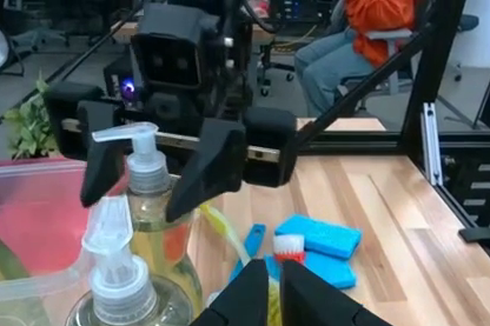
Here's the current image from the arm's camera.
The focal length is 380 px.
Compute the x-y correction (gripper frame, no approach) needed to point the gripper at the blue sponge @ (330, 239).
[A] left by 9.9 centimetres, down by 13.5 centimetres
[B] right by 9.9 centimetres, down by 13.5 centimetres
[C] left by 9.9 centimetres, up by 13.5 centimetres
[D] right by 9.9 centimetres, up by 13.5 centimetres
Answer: B
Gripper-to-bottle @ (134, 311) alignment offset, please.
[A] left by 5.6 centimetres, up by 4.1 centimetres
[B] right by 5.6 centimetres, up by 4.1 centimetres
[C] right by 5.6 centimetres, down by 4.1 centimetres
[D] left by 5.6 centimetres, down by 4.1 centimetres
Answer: D
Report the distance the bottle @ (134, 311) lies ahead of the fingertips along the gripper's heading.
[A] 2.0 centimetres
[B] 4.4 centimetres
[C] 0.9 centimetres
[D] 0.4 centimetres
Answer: B
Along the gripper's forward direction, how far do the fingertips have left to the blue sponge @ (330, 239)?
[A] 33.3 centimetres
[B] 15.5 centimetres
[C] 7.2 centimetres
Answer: A
